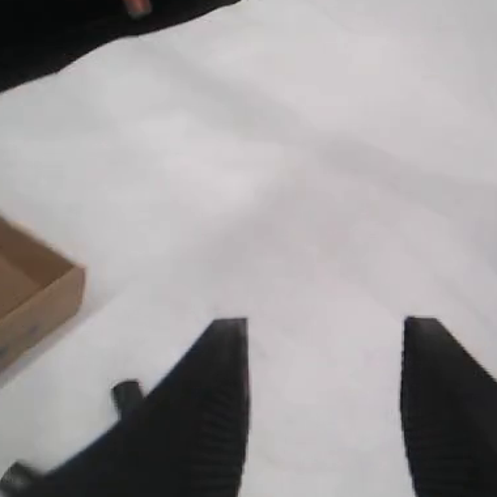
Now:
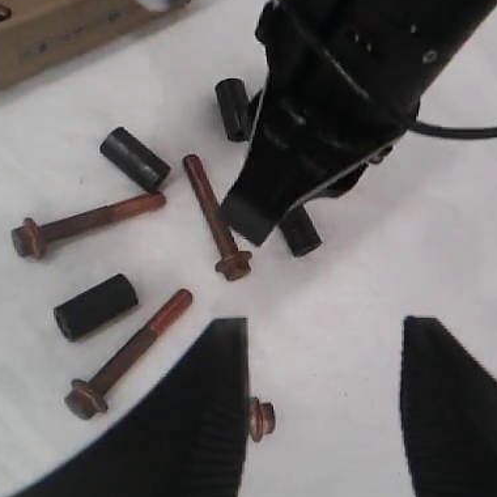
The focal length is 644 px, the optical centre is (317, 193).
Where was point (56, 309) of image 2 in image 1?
out of view
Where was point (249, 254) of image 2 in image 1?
out of view
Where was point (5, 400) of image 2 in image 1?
out of view
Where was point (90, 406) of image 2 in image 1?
out of view
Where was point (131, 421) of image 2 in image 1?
on the gripper
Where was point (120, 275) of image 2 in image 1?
out of view
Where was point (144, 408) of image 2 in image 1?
on the gripper
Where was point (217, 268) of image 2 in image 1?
out of view
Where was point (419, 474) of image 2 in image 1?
on the gripper
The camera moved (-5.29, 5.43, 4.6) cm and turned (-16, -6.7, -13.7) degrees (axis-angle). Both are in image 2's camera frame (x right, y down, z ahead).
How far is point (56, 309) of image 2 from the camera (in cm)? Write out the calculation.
Match in image 1: out of view, so can't triangulate
Depth by eye ≈ 28.8 cm
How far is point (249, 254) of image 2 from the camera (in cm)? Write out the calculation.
Match in image 1: out of view, so can't triangulate
Depth by eye ≈ 33.8 cm
